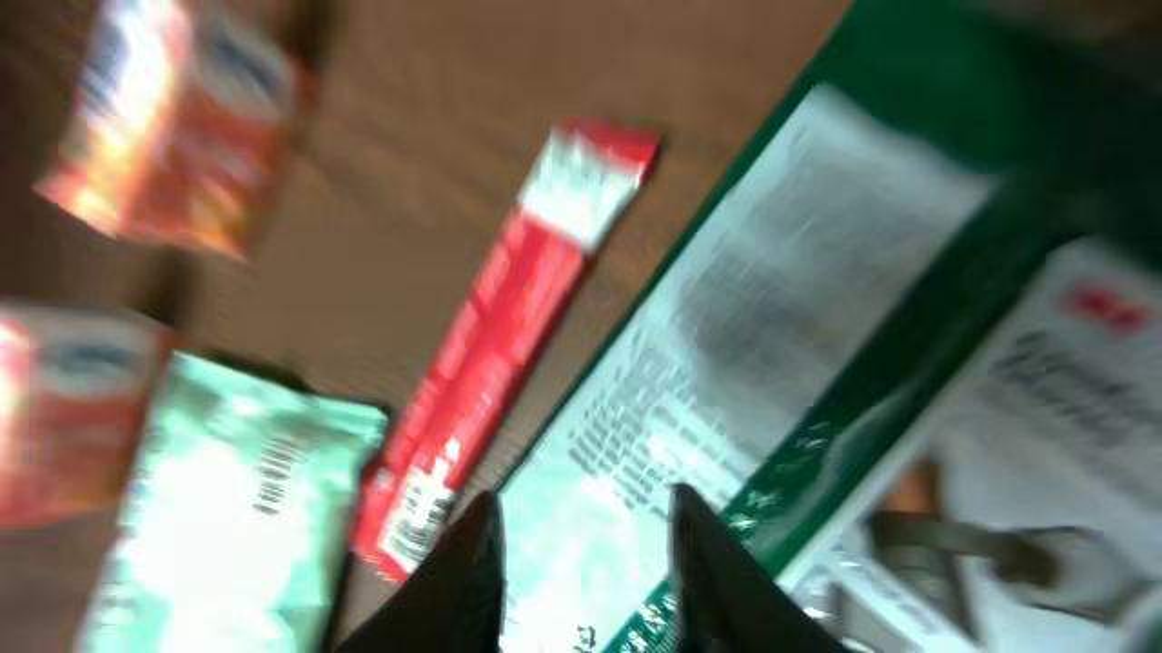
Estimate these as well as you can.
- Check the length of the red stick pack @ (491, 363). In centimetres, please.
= 16.0
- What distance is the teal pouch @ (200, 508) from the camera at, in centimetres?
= 19.2
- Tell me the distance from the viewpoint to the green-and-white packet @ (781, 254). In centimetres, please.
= 15.3
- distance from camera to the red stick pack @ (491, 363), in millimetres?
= 175
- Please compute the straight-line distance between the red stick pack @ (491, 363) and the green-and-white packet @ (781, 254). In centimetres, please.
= 8.7
